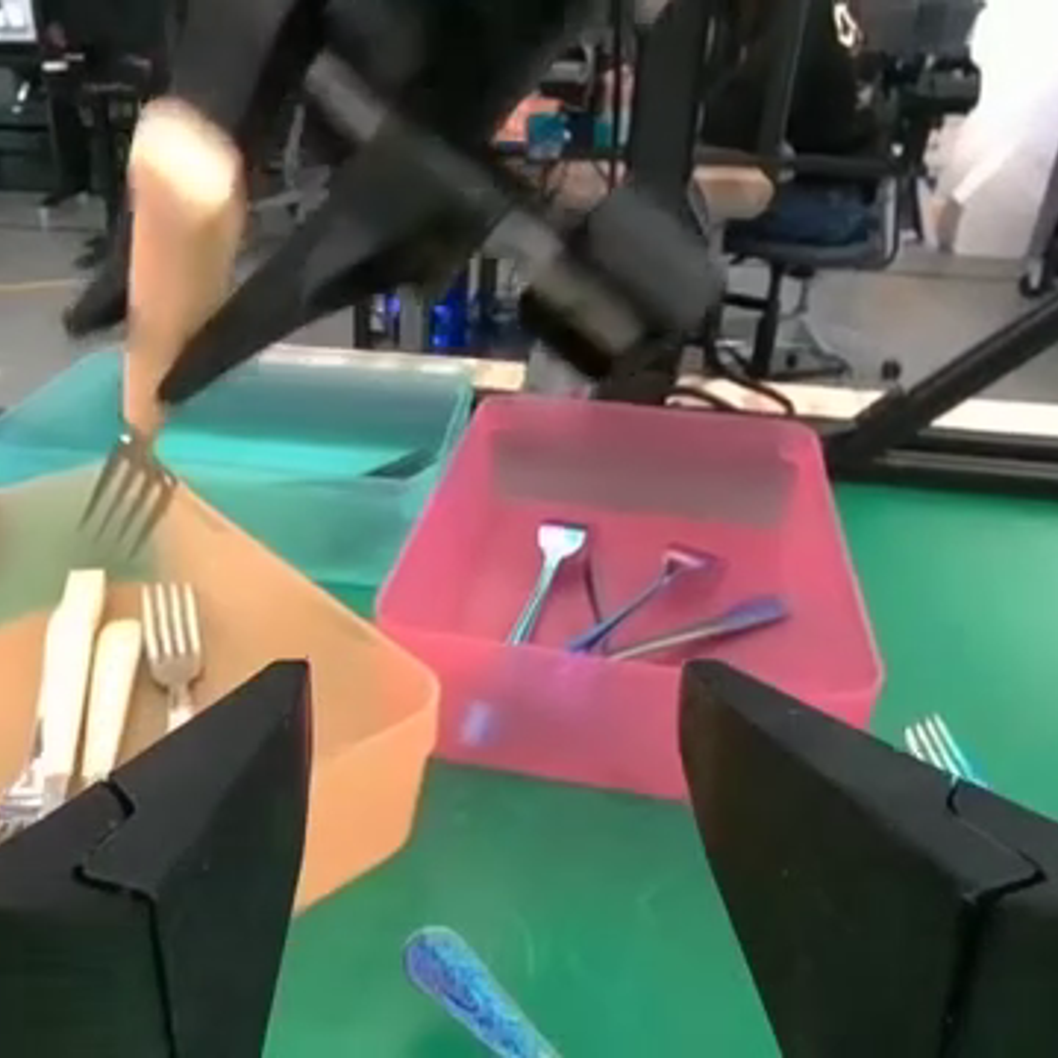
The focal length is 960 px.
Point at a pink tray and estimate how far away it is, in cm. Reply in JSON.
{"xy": [677, 480], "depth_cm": 55.4}
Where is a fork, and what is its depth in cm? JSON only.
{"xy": [168, 603], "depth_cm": 46.3}
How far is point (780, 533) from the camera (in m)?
0.535
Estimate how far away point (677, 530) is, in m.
0.550
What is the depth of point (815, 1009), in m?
0.079
